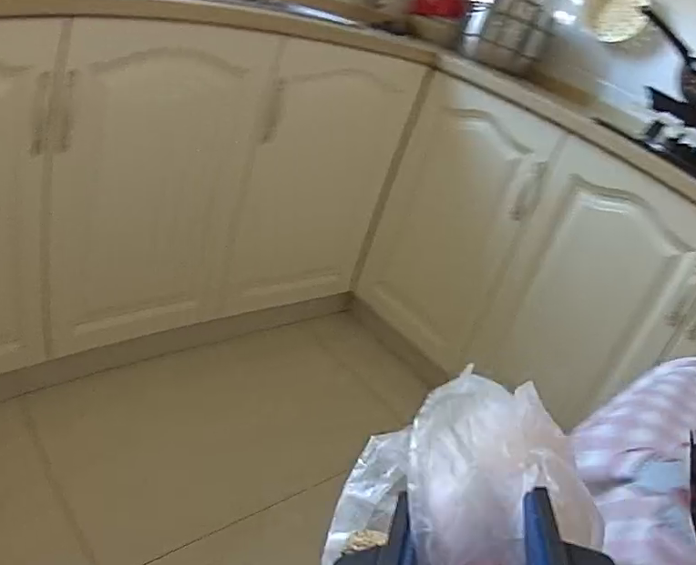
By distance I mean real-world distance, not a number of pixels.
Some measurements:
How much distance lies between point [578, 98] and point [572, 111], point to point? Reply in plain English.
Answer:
The Euclidean distance from point [578, 98] to point [572, 111] measures 61.1 centimeters.
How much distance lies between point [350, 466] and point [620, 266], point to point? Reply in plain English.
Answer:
The Euclidean distance from point [350, 466] to point [620, 266] measures 70.2 centimeters.
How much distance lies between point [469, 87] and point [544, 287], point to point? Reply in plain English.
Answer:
The Euclidean distance from point [469, 87] to point [544, 287] measures 50.4 centimeters.
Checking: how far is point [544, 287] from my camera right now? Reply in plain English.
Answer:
Point [544, 287] sits 116.1 centimeters from the camera.
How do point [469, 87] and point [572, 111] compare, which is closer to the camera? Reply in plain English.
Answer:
From the camera's viewpoint, the closer of point [469, 87] and point [572, 111] is point [572, 111].
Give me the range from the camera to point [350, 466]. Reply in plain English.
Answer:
Point [350, 466] lies at roughly 114.9 centimeters from the camera.
